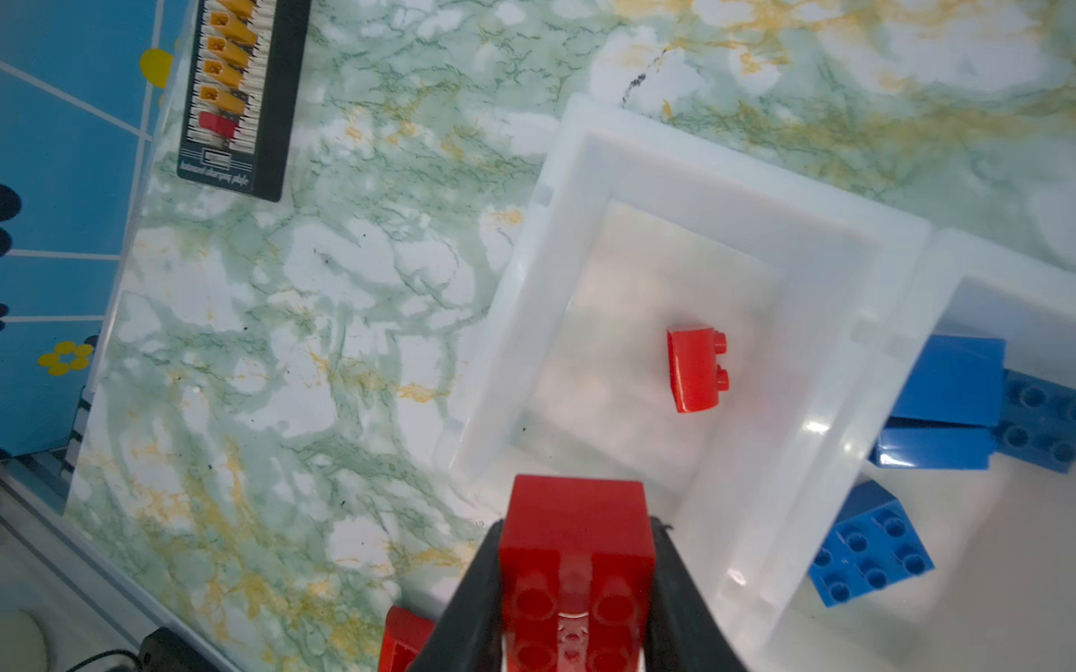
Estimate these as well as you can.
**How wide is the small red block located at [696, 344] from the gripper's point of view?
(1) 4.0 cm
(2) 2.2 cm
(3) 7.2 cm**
2

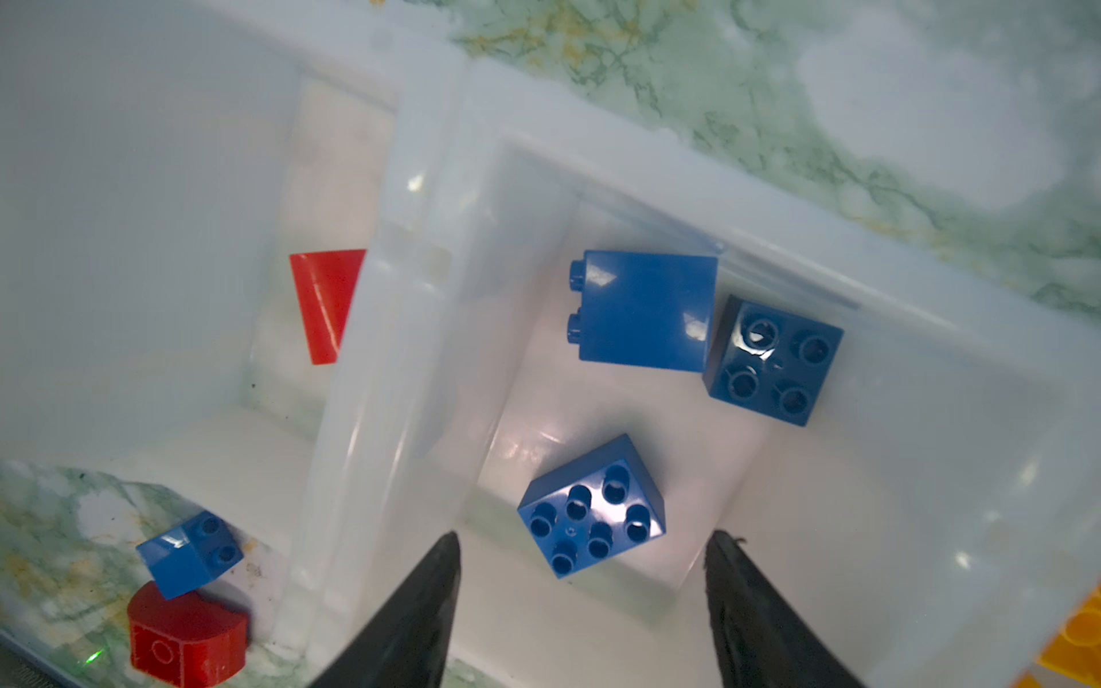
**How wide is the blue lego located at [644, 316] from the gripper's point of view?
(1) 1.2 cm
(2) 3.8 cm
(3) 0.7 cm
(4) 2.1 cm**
2

